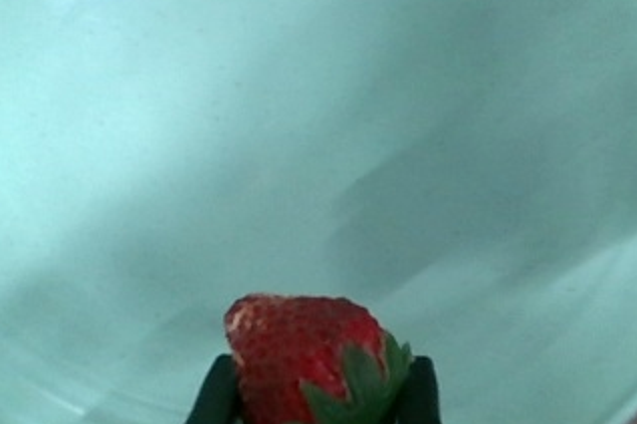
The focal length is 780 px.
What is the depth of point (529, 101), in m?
0.162
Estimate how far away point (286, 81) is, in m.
0.159
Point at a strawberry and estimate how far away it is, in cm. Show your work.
Pixel: (306, 368)
Opposite edges: (239, 385), (397, 392)
Size in pixels = √((397 - 239)² + (392 - 385)²) = 158 px
Actual size ≈ 2.8 cm
Distance from the camera = focal length × actual size / size in pixels = 780 × 2.8 / 158 = 13.8 cm
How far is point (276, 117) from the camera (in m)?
0.161
